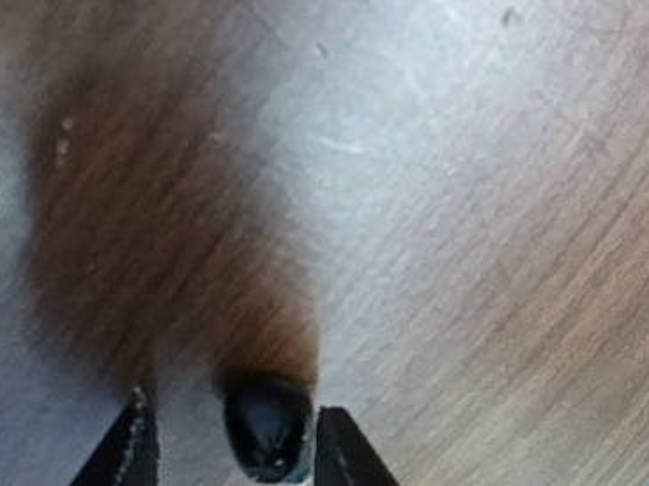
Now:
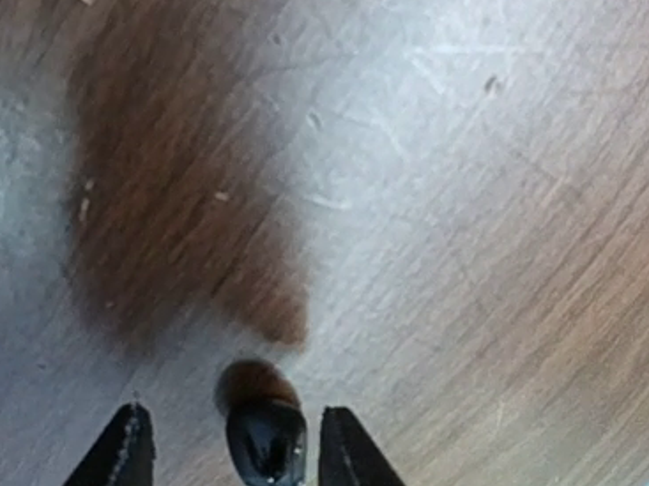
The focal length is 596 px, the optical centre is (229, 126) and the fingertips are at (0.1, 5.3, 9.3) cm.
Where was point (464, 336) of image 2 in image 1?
[484, 305]
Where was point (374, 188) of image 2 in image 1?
[386, 129]
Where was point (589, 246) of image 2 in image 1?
[612, 203]
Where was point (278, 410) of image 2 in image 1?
[281, 391]
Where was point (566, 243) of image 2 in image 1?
[589, 199]
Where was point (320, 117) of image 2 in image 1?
[327, 46]
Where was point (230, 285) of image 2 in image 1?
[227, 244]
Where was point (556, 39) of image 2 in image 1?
out of view
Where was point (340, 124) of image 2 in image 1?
[348, 55]
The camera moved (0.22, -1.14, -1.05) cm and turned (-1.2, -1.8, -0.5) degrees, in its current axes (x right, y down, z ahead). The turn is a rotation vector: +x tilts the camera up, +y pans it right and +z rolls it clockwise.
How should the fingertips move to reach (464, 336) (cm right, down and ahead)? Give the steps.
Match in image 1: (484, 305)
Lens distortion: too large to triangulate
Depth by eye ~ 11.0 cm
Right of the camera ~ 4.8 cm
Down from the camera ~ 4.3 cm
From the fingertips = (right, down, depth) - fingertips = (4.8, 4.3, 11.0) - (0.1, 5.3, 9.3) = (4.7, -1.0, 1.7) cm
Between the fingers? no
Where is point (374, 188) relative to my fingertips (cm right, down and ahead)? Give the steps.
Match in image 1: (386, 129)
Lens distortion: small
Without the rotation = (386, 129) rotated by (1.2, 1.8, 0.5) degrees = (406, 118)
Parallax in y = 118 - 188 = -70 px
Pixels from centre = 118 - 126 = -8 px
Depth = (focal length * move down - pixels from centre * move ahead) / parallax = (596 * (-1.14) - (-8) * (-1.05)) / (-70) = (-679.44 - 8.4) / (-70) = -687.84 / (-70) = 9.8 cm
Right of the camera = (x - centre x) * depth / focal length = (374 - 229) * 9.8 / 596 = 2.4 cm
Down from the camera = (y - centre y) * depth / focal length = (188 - 126) * 9.8 / 596 = 1.0 cm
From the fingertips = (right, down, depth) - fingertips = (2.4, 1.0, 9.8) - (0.1, 5.3, 9.3) = (2.3, -4.3, 0.5) cm
Between the fingers? no
